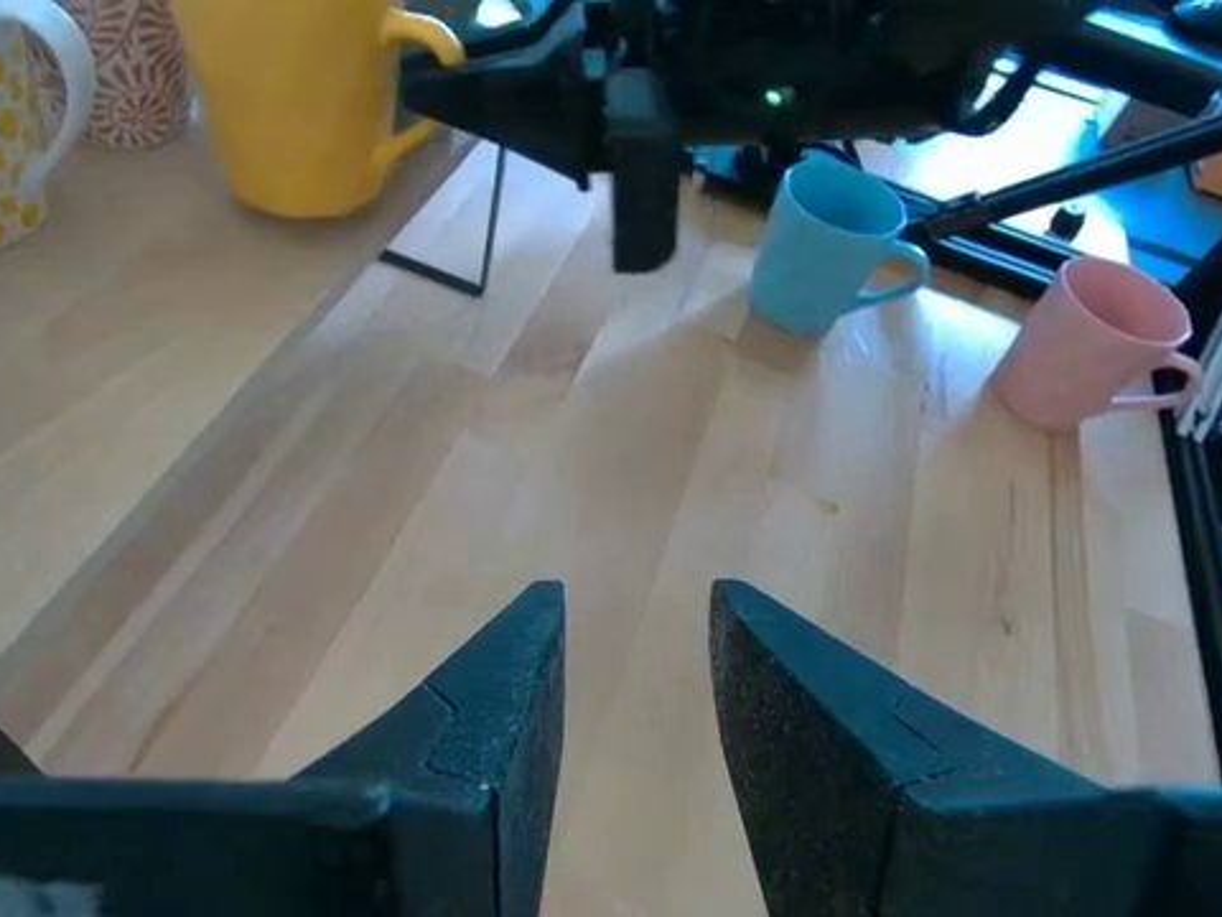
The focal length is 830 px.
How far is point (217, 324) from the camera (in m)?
0.331
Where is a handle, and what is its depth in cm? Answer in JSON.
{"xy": [72, 49], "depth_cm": 28.5}
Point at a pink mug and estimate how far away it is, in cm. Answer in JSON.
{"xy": [1106, 329], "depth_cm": 53.8}
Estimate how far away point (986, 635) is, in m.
0.485
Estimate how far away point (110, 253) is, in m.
0.344
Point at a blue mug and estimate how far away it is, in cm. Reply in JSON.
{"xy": [808, 240], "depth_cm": 56.0}
